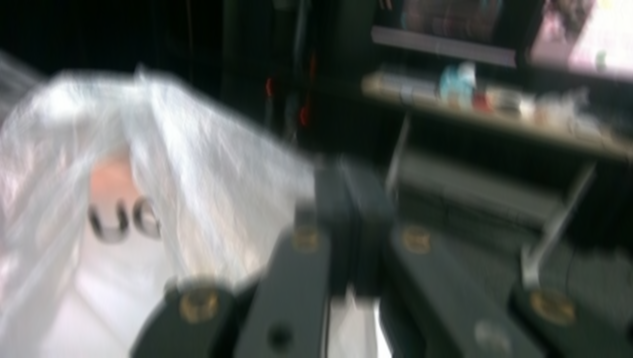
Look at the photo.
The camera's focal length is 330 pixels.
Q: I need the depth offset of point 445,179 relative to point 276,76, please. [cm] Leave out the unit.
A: 44
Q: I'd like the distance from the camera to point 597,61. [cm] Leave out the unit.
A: 110
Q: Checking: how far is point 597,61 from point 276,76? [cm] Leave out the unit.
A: 110
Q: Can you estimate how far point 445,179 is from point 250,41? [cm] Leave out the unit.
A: 114
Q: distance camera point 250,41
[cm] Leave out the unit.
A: 152
